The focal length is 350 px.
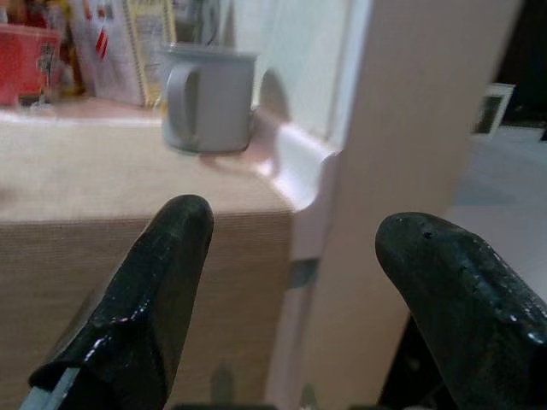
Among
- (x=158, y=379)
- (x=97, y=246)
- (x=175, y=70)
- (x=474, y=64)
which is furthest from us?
(x=175, y=70)

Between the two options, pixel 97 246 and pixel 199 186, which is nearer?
pixel 97 246

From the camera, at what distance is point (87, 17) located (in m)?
0.438

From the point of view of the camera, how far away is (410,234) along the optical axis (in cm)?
8.6

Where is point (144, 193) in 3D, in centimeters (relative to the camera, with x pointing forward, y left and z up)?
(19.3, 7.2, 0.5)

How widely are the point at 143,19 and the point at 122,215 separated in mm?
355

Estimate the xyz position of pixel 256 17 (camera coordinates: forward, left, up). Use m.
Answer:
(0.338, 0.016, 0.181)

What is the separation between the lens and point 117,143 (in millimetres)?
286

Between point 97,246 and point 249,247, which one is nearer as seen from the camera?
point 97,246

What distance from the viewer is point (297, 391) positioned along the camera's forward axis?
0.287 meters

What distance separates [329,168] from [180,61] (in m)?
0.142

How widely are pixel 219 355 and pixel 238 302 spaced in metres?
0.048

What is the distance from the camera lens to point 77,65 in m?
0.493

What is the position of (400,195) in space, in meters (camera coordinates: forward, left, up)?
(0.227, -0.083, 0.005)

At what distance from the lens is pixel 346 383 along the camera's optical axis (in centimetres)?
30.1

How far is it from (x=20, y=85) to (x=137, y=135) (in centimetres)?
17.6

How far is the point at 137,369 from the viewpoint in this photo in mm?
58

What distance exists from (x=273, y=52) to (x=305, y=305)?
0.209m

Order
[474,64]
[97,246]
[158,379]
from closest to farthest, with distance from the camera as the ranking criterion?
[158,379], [97,246], [474,64]

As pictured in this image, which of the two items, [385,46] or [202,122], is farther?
[202,122]

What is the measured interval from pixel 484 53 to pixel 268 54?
173mm

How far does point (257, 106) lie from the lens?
12.98 inches

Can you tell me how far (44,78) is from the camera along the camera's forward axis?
394 millimetres
